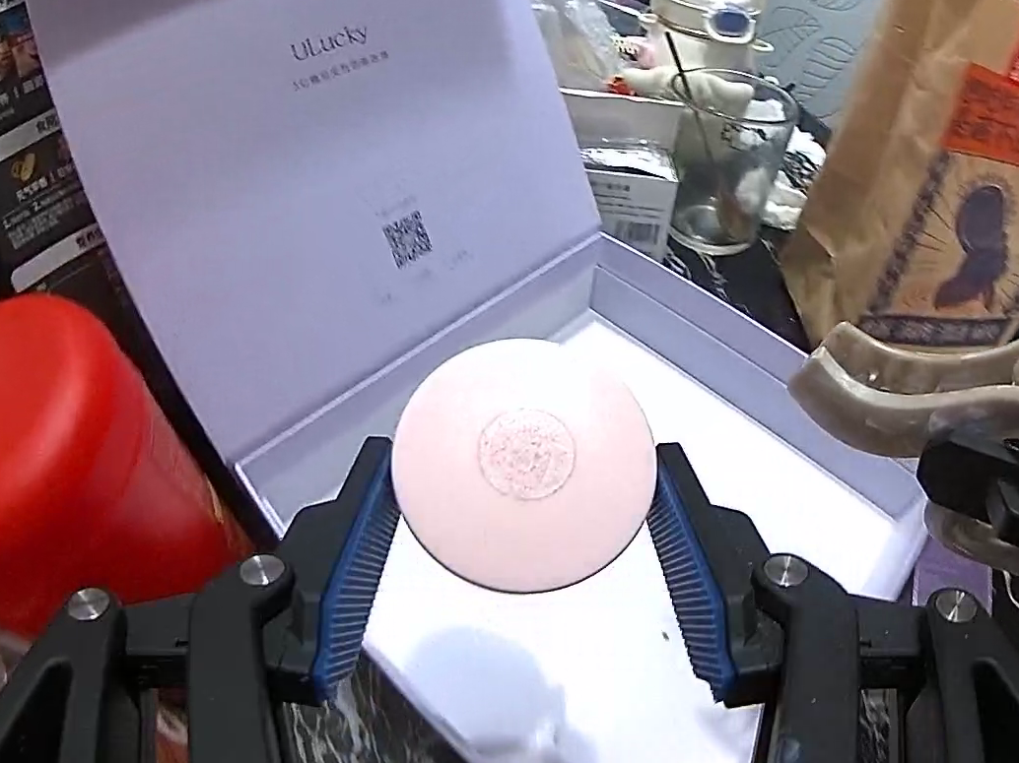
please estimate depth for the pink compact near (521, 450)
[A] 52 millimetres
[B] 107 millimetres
B
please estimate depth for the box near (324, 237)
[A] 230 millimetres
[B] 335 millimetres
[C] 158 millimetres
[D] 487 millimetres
A
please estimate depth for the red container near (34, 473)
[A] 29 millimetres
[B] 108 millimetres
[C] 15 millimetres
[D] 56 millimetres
B
